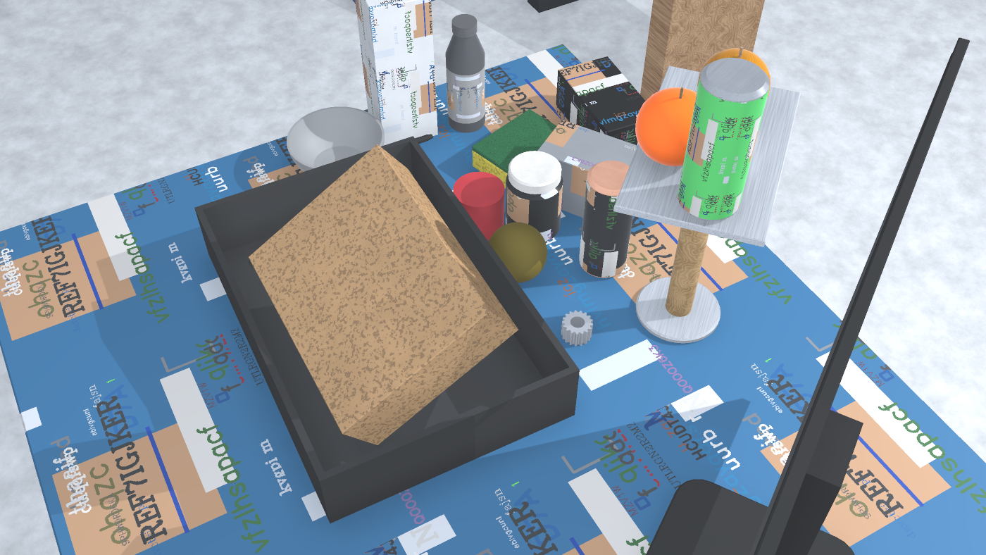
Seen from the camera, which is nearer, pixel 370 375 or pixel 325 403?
pixel 370 375

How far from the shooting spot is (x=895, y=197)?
0.625 metres

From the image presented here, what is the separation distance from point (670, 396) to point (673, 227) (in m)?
0.243

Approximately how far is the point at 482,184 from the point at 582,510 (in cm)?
39.7

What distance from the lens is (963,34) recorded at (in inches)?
113.58

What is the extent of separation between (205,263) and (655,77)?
166.7 cm

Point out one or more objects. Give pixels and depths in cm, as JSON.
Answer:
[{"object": "gear", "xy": [577, 328], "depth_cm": 105.4}, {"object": "can", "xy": [604, 222], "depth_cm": 106.0}]

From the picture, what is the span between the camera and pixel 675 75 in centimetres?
99.1

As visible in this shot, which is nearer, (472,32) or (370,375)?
(370,375)

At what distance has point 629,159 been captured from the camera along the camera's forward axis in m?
1.148

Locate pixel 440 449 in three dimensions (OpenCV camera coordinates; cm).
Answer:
(-4.8, 15.9, 93.0)

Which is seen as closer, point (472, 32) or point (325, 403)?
point (325, 403)

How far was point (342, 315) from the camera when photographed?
936 mm

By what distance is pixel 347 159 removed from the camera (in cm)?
114.8

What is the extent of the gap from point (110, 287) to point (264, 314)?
0.596 feet

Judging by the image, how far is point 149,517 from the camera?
93.1cm

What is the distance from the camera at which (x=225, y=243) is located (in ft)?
3.747

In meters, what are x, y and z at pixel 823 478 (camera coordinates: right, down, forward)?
(0.209, 0.127, 0.640)
